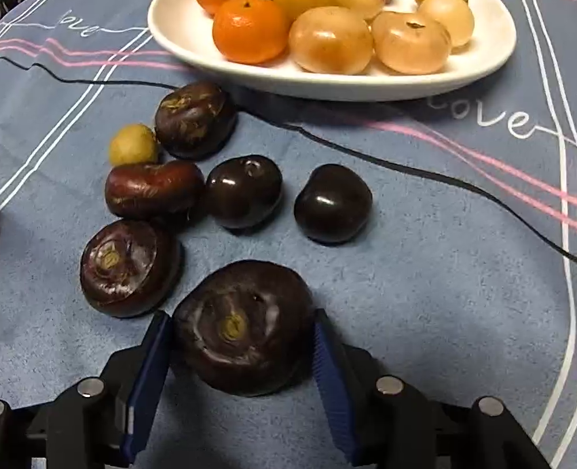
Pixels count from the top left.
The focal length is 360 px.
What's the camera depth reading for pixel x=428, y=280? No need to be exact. 0.13 m
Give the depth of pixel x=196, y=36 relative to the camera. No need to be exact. 0.21 m
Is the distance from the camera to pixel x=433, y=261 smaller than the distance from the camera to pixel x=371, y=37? Yep
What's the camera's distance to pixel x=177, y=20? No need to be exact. 0.21 m
